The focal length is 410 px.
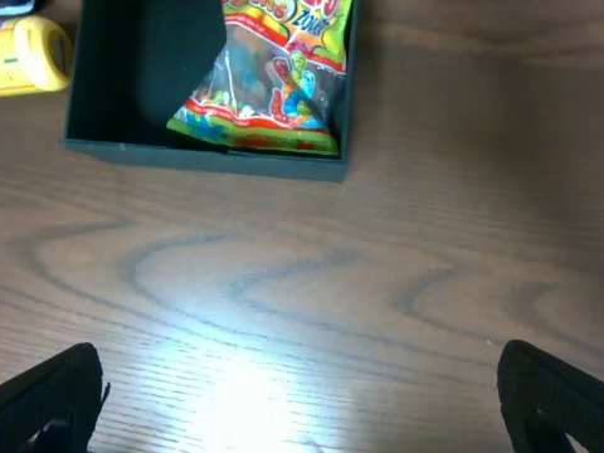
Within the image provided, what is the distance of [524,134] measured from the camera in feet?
1.113

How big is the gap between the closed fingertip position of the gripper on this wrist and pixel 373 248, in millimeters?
254

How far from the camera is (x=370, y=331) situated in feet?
1.110

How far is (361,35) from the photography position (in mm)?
349

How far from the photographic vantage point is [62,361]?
84 millimetres

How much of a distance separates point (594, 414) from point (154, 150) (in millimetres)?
273

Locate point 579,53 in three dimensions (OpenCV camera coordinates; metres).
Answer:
(0.230, -0.144, 0.340)

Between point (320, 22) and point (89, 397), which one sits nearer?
point (89, 397)

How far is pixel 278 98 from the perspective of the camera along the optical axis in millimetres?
313

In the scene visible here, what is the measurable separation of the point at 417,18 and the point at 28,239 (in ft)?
1.280

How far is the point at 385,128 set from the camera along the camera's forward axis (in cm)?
34.5

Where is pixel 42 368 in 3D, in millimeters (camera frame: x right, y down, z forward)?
(-52, 28, 80)

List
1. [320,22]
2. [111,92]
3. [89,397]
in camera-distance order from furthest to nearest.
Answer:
[111,92]
[320,22]
[89,397]

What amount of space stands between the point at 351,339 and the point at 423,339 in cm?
5.8

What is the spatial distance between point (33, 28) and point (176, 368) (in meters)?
0.294

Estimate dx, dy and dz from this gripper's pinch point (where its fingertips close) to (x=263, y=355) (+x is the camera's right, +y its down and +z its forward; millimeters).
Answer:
(-30, 73, 246)

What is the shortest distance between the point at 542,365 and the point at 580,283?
1.025ft

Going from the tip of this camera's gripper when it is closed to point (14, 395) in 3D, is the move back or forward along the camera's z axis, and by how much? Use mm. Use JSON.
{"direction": "back", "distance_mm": 24}

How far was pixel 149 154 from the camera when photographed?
29.6 cm

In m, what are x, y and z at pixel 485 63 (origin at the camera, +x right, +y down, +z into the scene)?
(0.154, -0.137, 0.343)

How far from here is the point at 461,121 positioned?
0.342 meters

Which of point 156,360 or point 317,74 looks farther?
point 156,360

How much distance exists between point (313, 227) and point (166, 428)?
0.693ft

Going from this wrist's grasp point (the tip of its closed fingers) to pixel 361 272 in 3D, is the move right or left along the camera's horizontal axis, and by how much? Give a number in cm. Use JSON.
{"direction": "right", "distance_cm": 5.2}

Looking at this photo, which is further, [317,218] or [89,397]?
[317,218]

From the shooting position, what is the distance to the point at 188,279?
34.7 centimetres

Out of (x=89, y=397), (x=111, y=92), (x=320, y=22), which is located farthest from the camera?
(x=111, y=92)
